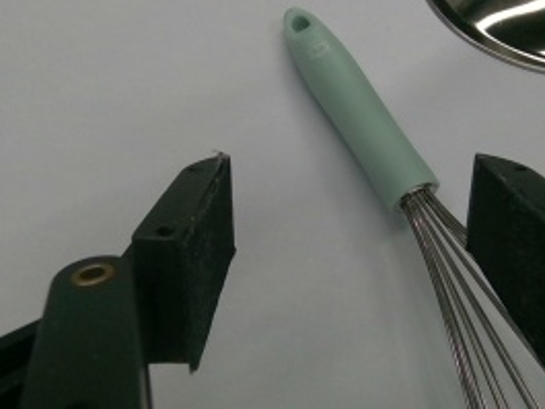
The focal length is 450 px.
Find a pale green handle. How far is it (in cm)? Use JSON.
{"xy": [400, 173], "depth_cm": 17.3}
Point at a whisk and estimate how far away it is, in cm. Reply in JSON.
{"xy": [478, 321], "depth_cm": 16.8}
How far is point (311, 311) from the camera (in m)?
0.169
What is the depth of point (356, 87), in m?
0.197
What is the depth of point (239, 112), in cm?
21.7
